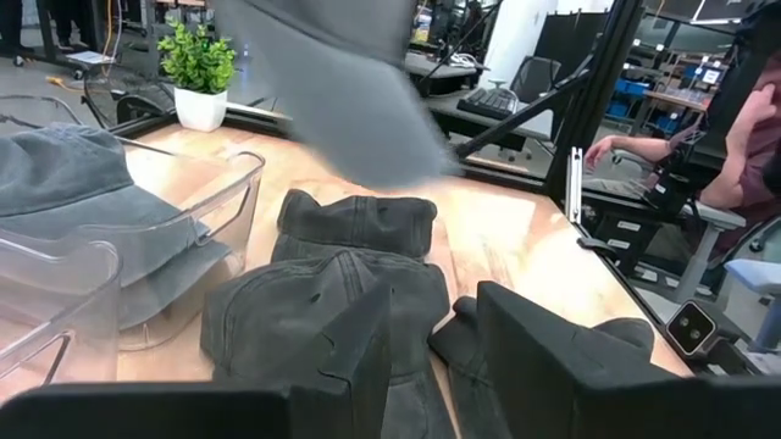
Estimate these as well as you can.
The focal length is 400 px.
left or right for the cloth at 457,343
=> The cloth at 457,343? right.
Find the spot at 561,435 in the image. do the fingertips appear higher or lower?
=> In the image, the fingertips appear higher than the spot at 561,435.
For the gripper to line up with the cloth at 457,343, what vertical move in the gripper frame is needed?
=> Should be 142 millimeters down.
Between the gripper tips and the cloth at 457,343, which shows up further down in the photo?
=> In the photo, the cloth at 457,343 appears further down.
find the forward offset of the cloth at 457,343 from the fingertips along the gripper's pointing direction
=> About 167 millimeters.
